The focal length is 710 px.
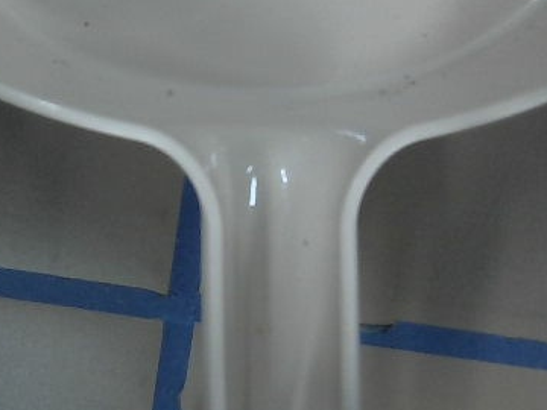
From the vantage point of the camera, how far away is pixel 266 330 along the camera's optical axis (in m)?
0.15

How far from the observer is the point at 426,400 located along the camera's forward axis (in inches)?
9.47

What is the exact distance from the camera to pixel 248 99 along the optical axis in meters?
0.20

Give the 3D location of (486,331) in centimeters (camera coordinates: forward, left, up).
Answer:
(23.7, -7.0, -4.2)

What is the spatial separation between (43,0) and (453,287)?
0.507 ft

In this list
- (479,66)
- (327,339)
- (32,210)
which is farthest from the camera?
(32,210)

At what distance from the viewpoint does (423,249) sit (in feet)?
0.76

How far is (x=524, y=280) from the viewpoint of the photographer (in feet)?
0.77

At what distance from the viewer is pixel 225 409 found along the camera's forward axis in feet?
0.47

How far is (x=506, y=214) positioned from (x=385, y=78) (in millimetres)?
63

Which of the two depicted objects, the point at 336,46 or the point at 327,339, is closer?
the point at 327,339

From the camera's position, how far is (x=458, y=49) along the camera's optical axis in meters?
0.20

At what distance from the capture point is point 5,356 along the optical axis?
0.23 meters

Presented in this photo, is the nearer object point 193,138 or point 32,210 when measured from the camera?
point 193,138

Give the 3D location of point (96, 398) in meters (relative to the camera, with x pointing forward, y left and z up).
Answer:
(0.233, 0.060, -0.066)

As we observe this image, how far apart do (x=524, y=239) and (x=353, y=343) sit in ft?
0.36

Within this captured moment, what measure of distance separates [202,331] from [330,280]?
9.5 centimetres

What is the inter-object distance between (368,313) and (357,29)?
9.0 centimetres

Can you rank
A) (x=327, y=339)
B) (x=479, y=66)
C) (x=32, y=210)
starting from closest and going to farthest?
1. (x=327, y=339)
2. (x=479, y=66)
3. (x=32, y=210)

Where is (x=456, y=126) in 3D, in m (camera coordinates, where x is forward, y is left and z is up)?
(0.167, -0.042, 0.018)

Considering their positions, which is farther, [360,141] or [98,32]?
[98,32]

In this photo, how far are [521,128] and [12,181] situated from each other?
160 millimetres

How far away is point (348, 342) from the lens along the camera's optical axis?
145 mm
